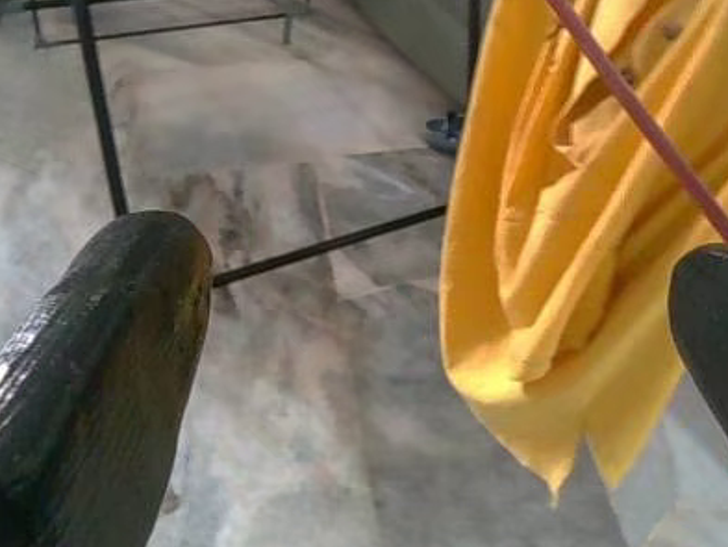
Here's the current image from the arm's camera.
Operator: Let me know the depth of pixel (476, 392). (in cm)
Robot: 75
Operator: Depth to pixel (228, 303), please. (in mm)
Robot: 1031
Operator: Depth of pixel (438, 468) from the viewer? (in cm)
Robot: 92
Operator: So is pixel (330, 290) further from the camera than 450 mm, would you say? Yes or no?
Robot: Yes
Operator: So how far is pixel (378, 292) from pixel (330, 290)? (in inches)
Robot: 3
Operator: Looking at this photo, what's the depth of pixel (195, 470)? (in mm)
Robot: 869
